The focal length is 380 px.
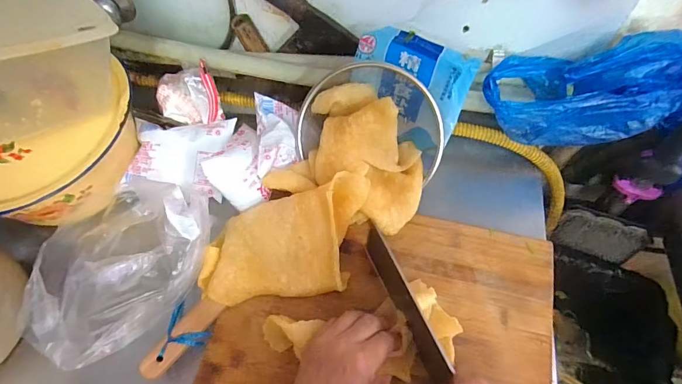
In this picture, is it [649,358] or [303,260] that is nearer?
[303,260]

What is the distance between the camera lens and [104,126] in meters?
0.433

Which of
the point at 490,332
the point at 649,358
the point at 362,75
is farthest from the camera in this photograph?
the point at 649,358

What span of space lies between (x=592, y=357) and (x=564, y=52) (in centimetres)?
47.8

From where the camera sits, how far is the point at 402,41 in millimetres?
436

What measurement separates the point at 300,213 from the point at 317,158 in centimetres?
7.1

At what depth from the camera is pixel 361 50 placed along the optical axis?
1.496ft

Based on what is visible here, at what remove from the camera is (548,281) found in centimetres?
43.0

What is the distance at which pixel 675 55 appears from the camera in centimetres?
40.3

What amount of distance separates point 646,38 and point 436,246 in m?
0.319

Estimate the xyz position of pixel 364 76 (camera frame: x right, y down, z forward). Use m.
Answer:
(0.028, -0.137, 0.456)

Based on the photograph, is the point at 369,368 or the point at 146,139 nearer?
the point at 369,368

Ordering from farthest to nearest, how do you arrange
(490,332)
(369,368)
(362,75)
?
(362,75), (490,332), (369,368)

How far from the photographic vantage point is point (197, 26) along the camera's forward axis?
551mm

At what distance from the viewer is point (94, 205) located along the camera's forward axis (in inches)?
18.29

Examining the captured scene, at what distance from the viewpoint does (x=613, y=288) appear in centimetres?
60.7

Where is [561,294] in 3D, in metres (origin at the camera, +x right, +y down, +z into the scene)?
(0.395, 0.184, 0.687)

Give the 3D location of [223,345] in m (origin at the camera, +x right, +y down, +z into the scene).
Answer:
(-0.129, 0.167, 0.419)

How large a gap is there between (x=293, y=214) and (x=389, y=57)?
21.3cm

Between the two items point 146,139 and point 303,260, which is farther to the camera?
point 146,139

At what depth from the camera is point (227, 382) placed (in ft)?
1.327

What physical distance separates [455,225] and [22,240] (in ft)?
1.884

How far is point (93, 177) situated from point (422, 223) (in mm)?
390
